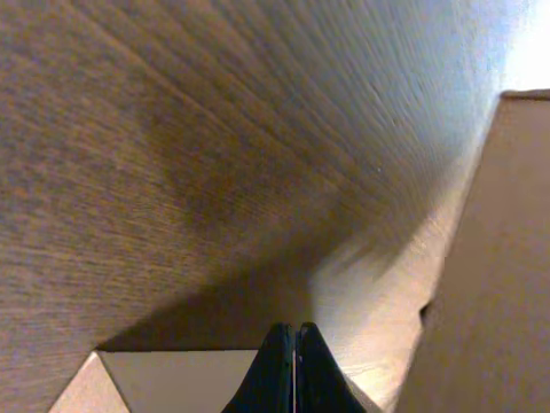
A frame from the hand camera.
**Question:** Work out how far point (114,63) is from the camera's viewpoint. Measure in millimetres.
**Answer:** 89 mm

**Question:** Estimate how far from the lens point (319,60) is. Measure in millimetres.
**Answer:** 131 mm

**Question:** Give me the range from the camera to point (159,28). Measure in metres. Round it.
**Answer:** 0.09 m

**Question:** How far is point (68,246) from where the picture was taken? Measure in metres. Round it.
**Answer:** 0.10 m

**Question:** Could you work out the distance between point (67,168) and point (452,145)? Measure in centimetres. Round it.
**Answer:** 25 cm

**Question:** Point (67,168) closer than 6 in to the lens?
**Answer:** yes

